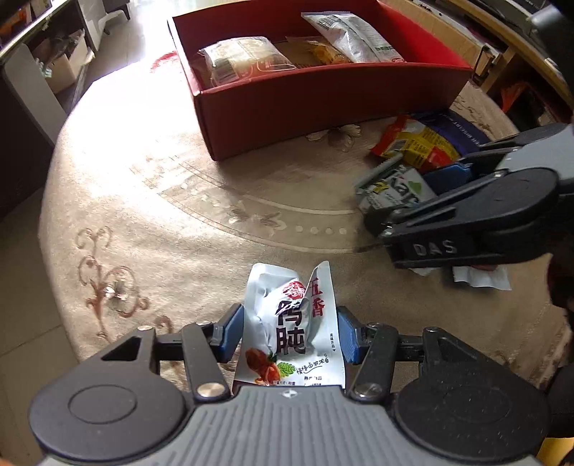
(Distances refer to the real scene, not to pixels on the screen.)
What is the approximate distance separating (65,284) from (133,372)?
16.1 centimetres

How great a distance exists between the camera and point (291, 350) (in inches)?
5.38

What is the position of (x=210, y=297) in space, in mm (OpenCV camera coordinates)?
(-50, 31, 162)

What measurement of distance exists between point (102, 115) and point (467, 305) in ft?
1.284

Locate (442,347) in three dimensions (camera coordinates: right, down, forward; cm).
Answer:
(5.7, 3.7, 8.3)

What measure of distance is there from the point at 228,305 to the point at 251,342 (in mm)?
31

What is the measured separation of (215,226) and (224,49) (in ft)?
0.496

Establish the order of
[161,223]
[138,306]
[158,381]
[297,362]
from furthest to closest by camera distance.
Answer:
1. [161,223]
2. [138,306]
3. [297,362]
4. [158,381]

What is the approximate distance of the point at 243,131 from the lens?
6.81 inches

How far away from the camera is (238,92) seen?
5.46 inches

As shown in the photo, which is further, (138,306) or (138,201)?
(138,201)

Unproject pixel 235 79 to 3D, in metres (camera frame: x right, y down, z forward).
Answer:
(-0.040, -0.127, 0.167)

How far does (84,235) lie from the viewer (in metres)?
0.166

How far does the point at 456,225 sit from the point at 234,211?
140 mm

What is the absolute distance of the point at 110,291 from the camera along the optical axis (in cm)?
15.6

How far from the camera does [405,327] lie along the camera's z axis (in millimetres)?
164

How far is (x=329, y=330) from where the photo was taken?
13.7 cm

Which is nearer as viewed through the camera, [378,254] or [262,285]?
[262,285]

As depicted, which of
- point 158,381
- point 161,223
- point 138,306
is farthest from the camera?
point 161,223

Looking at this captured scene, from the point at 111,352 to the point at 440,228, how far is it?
0.128 metres

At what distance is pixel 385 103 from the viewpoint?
20.2 centimetres

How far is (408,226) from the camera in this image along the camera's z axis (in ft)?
0.370

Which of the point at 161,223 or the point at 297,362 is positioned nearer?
the point at 297,362
